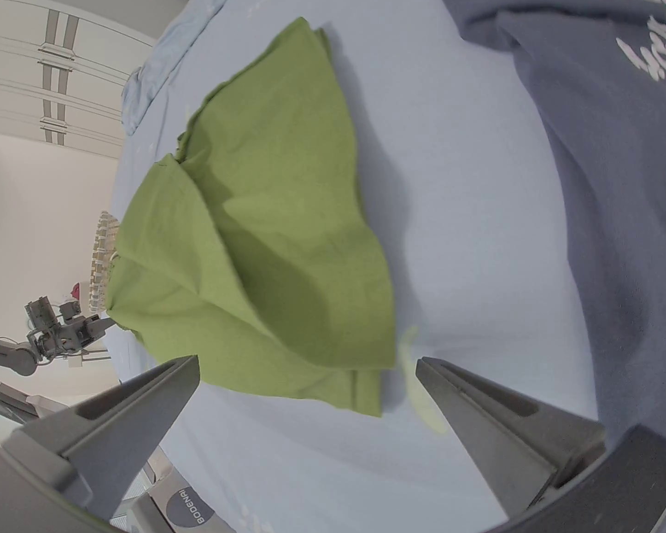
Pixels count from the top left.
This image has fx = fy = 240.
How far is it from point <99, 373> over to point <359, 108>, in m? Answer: Estimated: 3.76 m.
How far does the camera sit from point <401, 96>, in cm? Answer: About 11 cm.
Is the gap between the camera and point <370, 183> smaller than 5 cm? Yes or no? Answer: No
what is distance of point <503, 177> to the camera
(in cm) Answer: Roughly 8 cm from the viewpoint.
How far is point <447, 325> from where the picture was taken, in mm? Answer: I'd estimate 96 mm.
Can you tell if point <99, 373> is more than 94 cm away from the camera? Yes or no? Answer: Yes
